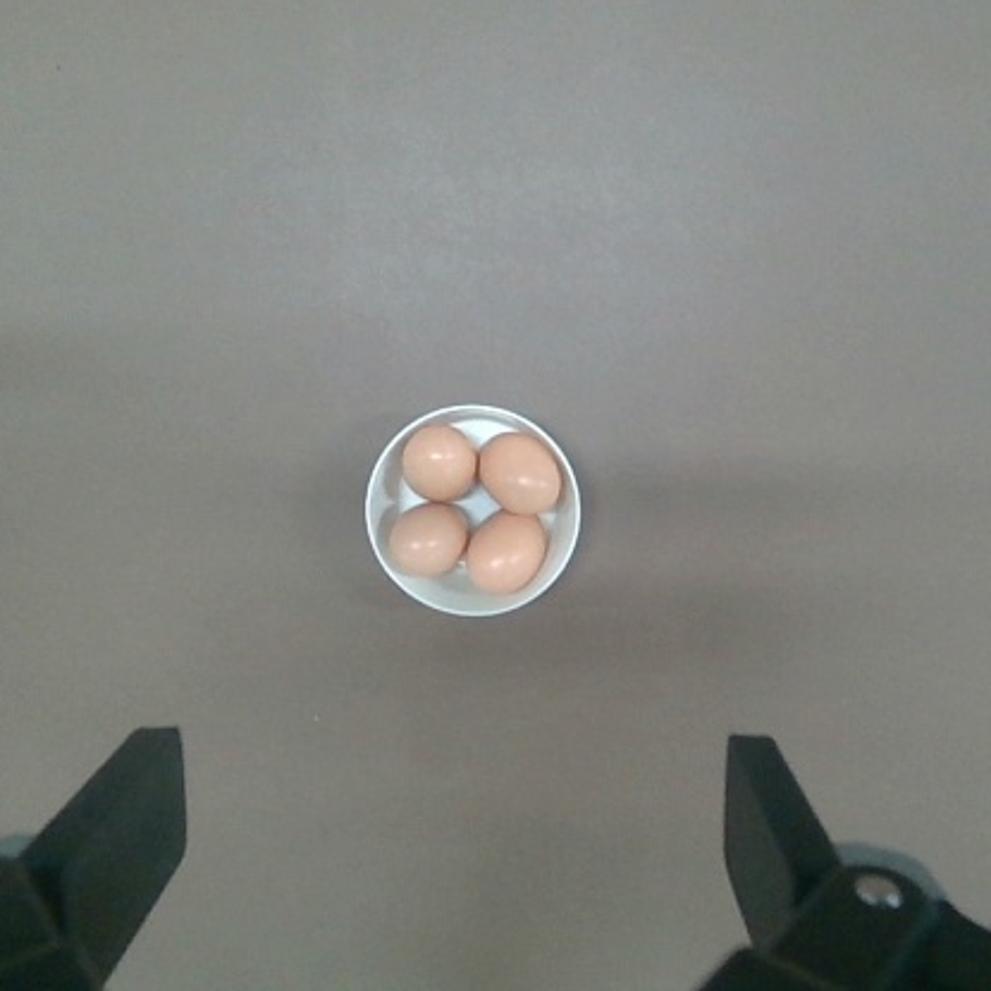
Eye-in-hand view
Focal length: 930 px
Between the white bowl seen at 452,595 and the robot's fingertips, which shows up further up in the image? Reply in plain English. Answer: In the image, the white bowl seen at 452,595 appears further up.
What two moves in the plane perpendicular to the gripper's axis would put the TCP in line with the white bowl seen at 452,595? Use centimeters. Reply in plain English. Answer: The sideways and vertical offset from the gripper's axis to the white bowl seen at 452,595 is 2.7 cm to the left and 8.4 cm down.
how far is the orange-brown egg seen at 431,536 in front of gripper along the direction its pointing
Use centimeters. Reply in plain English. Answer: The remaining forward travel before the fingers are even with the orange-brown egg seen at 431,536 is 34.8 cm.
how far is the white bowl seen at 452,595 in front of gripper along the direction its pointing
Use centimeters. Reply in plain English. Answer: The remaining forward travel before the fingers are even with the white bowl is 36.6 cm.
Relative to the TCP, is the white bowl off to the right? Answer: No
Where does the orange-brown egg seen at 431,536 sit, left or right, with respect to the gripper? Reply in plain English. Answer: The side of the gripper that the orange-brown egg seen at 431,536 is on is the left.
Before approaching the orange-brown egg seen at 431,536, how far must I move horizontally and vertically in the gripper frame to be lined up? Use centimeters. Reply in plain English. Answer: In the gripper frame, pointing the fingers straight at the orange-brown egg seen at 431,536 calls for a shift of 3.8 cm to the left and 4.4 cm down.
